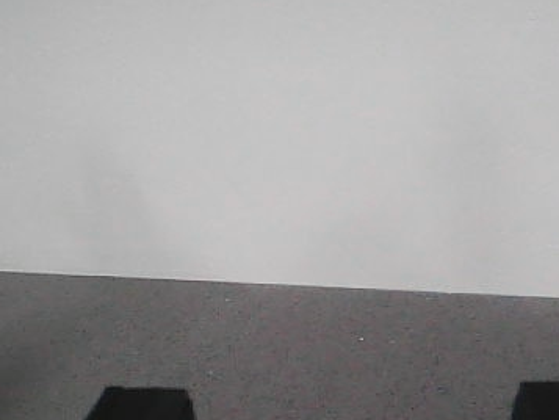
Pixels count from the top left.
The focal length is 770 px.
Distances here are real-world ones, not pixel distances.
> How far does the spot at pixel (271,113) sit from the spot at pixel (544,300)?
Close to 308 mm.
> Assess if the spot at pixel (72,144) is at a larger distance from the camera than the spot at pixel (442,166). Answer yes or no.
Yes
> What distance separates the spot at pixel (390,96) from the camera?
The spot at pixel (390,96) sits about 678 mm away.
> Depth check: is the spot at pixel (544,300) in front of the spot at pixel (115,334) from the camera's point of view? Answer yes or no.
Yes
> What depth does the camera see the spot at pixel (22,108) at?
Roughly 894 mm from the viewpoint.
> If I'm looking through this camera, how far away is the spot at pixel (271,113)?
Around 744 mm.
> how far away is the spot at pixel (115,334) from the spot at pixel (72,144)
I get 217 mm.
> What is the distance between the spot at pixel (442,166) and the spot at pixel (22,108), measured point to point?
About 480 mm, straight-line.
